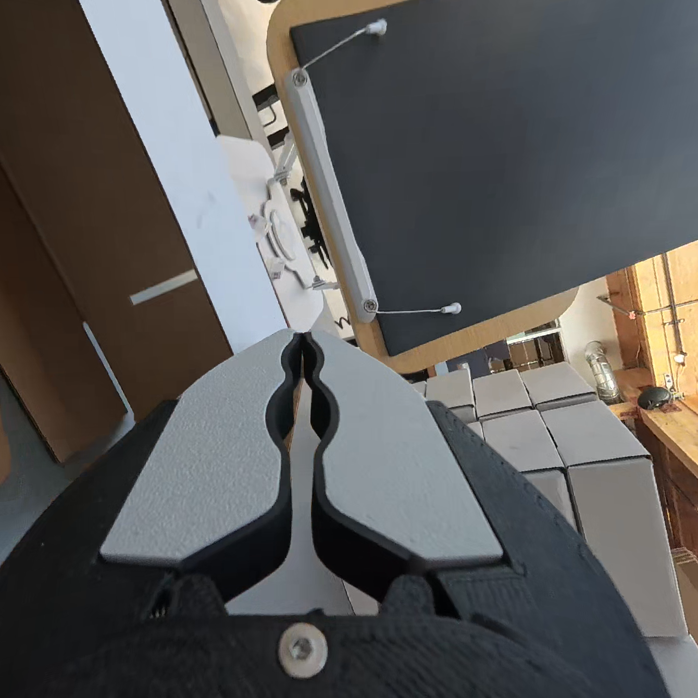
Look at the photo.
**How far away does the dark board at (533,128) sit from the point where this was shot, in inches? Just the number.**
16.3

**How far away does the point at (280,368) sit from the point where this was shot, in inches? Just the number.**
4.1

**How far away does the point at (141,393) sit from the point where this was shot, in inches? Just the number.**
7.9

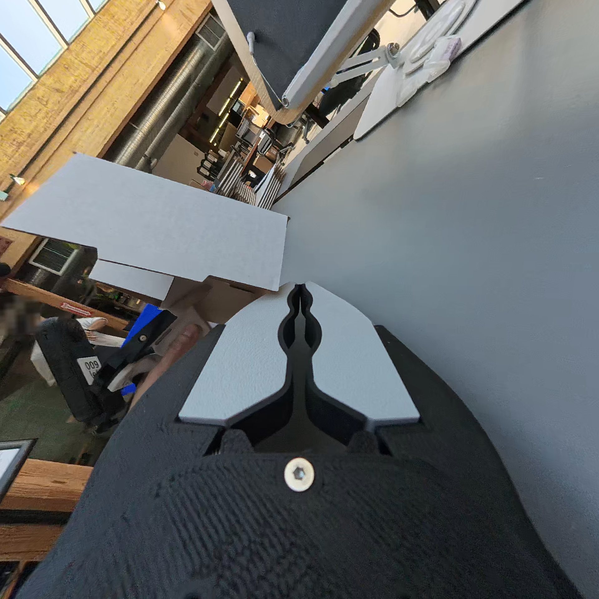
**How far away does the white label at (90,367) sit from the point where this was shot, in inches? Just the number.**
10.7

**How far away does the point at (598,181) sit from the point where this was shot, in inches? Just the number.**
4.1

**How far away does the point at (78,5) sit from the point where this was shot, in inches? Just the number.**
172.5

